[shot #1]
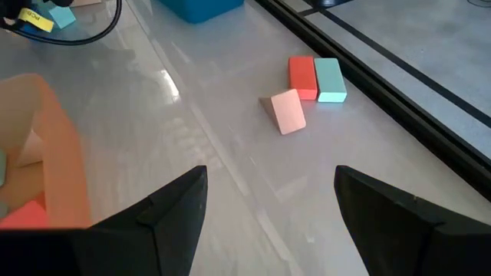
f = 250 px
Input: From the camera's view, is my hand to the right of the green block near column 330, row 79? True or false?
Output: false
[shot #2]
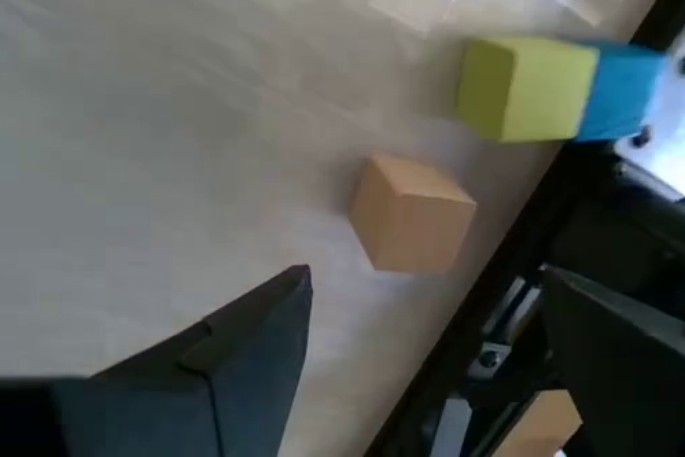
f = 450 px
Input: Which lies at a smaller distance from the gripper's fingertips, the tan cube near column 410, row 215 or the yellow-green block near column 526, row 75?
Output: the tan cube
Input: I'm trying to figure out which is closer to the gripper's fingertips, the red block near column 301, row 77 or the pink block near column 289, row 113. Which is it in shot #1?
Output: the pink block
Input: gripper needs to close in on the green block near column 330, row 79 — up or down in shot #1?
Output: up
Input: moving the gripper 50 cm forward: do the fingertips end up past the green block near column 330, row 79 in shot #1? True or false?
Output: true
